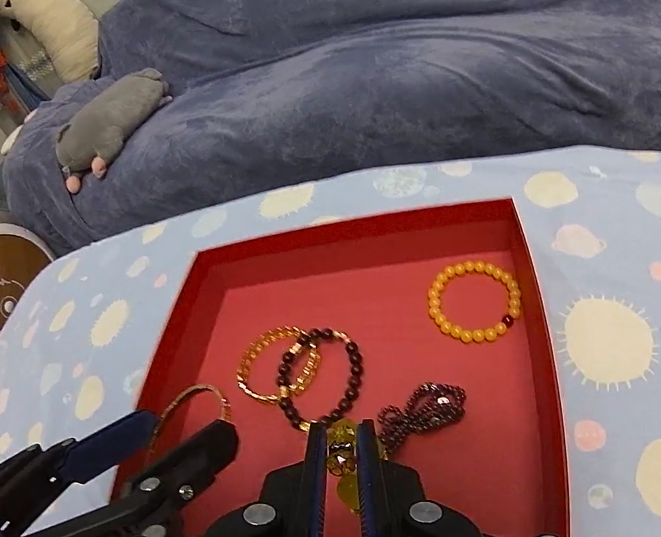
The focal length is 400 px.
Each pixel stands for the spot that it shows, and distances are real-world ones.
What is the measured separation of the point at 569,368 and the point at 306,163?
711 millimetres

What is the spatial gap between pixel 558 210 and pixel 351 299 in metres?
0.18

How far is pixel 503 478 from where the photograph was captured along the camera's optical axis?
0.17m

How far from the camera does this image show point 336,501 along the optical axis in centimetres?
19.2

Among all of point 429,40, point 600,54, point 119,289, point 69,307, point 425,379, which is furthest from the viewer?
point 429,40

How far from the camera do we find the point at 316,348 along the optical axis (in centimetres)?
26.2

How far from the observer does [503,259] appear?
0.26 metres

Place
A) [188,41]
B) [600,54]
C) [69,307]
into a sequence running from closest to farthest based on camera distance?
[69,307] → [600,54] → [188,41]

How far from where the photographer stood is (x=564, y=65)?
1.984 ft

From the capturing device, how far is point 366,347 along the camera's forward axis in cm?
25.6

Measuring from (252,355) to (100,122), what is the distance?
3.410ft

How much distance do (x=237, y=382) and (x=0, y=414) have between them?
398mm

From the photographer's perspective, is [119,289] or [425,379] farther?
[119,289]

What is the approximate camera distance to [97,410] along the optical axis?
307 millimetres

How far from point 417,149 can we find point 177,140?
1.835 feet

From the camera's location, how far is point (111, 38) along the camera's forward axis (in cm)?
125.5

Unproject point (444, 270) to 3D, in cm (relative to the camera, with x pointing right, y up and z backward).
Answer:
(7.8, 0.0, -27.1)

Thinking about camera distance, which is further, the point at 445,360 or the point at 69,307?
the point at 69,307

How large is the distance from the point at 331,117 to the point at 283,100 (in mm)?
126

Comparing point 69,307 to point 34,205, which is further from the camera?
point 34,205

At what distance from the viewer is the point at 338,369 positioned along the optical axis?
251mm

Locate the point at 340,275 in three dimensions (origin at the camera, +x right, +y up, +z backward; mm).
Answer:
(7, -5, -308)

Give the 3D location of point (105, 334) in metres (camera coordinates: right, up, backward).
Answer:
(-0.243, -0.061, -0.380)
